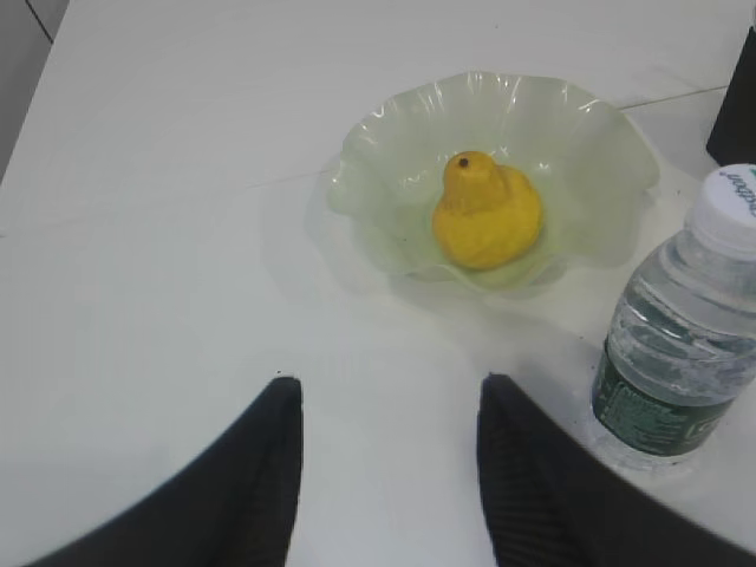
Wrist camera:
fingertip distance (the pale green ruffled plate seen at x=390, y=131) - 36.4 centimetres
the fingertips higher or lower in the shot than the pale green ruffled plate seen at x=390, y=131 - lower
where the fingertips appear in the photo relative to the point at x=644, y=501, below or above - above
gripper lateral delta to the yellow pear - right: 6.3 centimetres
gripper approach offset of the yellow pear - 25.7 centimetres
